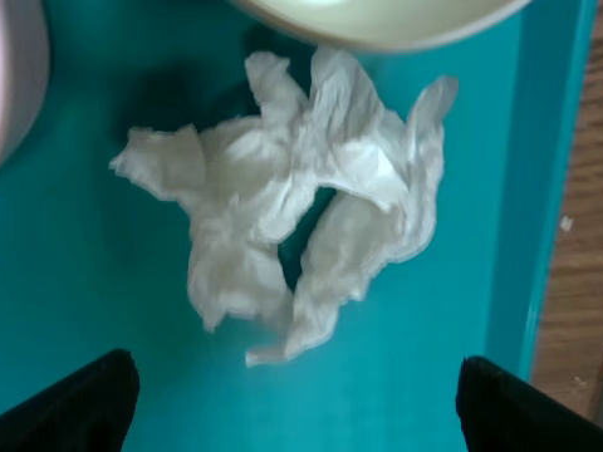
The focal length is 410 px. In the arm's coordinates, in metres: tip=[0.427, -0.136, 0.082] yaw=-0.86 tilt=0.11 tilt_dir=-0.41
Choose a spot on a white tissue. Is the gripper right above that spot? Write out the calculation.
White tissue: at (243, 171)
Spot straight below the gripper: (280, 255)
Error right in the picture ≈ -0.012 m
Error up in the picture ≈ 0.034 m
Picture right, in the arm's axes = (cos(yaw), sin(yaw)) = (cos(-0.86), sin(-0.86)) = (0.652, -0.758)
Picture up, in the arm's axes = (-sin(yaw), cos(yaw)) = (0.758, 0.652)
Move = error right * picture right + error up * picture up = -0.012 * (0.652, -0.758) + 0.034 * (0.758, 0.652) = (0.018, 0.031) m
Target = tip + move = (0.427, -0.136) + (0.018, 0.031) = (0.445, -0.105) m
Distance to move = sqrt(0.018^2 + 0.031^2) = 0.036 m
Lined up (within 0.02 m)? 0.036 >= 0.02, so no
